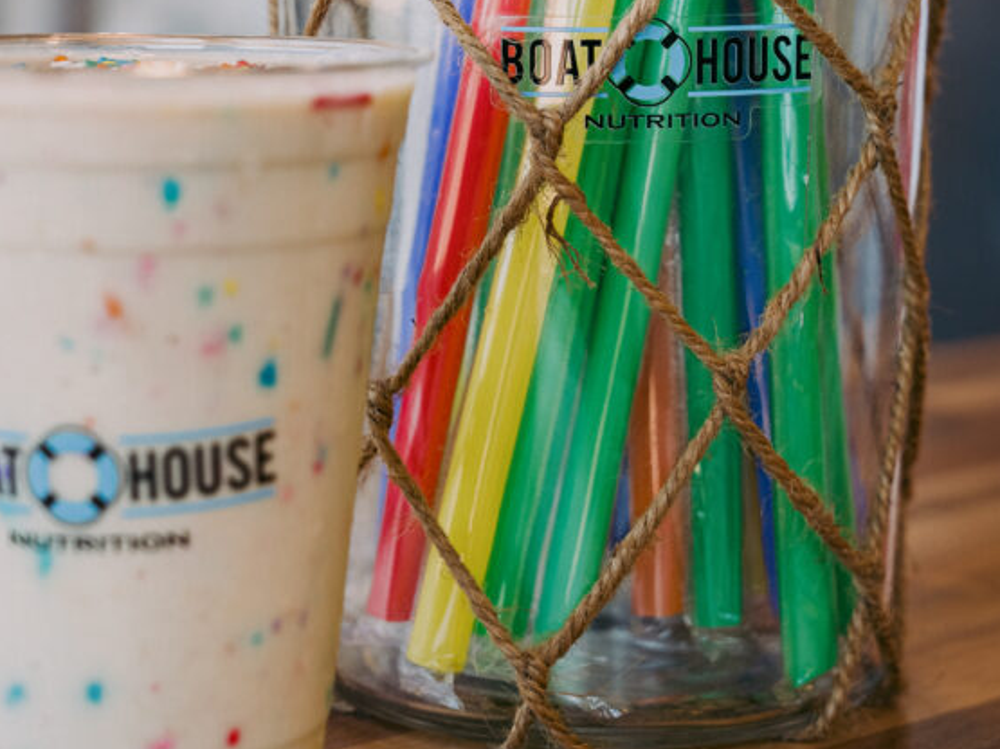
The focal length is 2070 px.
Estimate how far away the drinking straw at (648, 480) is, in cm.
54.5
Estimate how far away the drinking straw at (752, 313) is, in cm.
55.3
